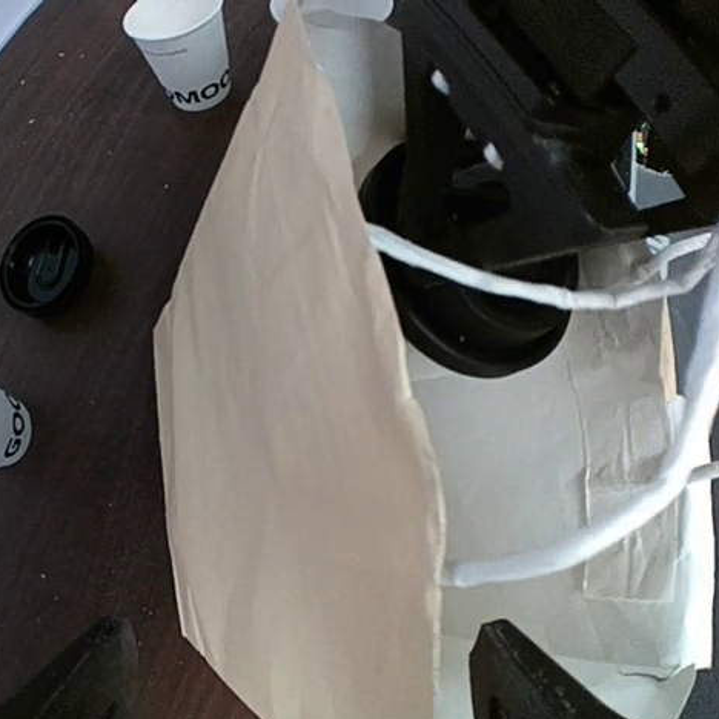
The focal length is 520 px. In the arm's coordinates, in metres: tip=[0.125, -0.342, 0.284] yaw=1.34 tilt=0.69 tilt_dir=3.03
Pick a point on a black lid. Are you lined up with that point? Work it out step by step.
Black lid: pixel (45, 269)
Spot straight below the gripper: (342, 558)
Gap right in the image ≈ -0.255 m
Gap up in the image ≈ 0.231 m
Image right, in the arm's axes = (cos(yaw), sin(yaw)) = (cos(1.34), sin(1.34)) = (0.229, 0.973)
Image up, in the arm's axes = (-sin(yaw), cos(yaw)) = (-0.973, 0.229)
Move = gap right * image right + gap up * image up = -0.255 * (0.229, 0.973) + 0.231 * (-0.973, 0.229) = (-0.283, -0.195) m
Target = tip + move = (0.125, -0.342) + (-0.283, -0.195) = (-0.158, -0.537) m
Distance to move = sqrt((-0.283)^2 + (-0.195)^2) = 0.344 m
Lined up (within 0.02 m)? 0.344 >= 0.02, so no
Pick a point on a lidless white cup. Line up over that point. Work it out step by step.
Lidless white cup: pixel (178, 34)
Spot straight below the gripper: (342, 558)
Gap right in the image ≈ -0.117 m
Gap up in the image ≈ 0.390 m
Image right, in the arm's axes = (cos(yaw), sin(yaw)) = (cos(1.34), sin(1.34)) = (0.229, 0.973)
Image up, in the arm's axes = (-sin(yaw), cos(yaw)) = (-0.973, 0.229)
Move = gap right * image right + gap up * image up = -0.117 * (0.229, 0.973) + 0.390 * (-0.973, 0.229) = (-0.406, -0.025) m
Target = tip + move = (0.125, -0.342) + (-0.406, -0.025) = (-0.281, -0.367) m
Distance to move = sqrt((-0.406)^2 + (-0.025)^2) = 0.407 m
Already lined up (within 0.02 m)? 0.407 >= 0.02, so no
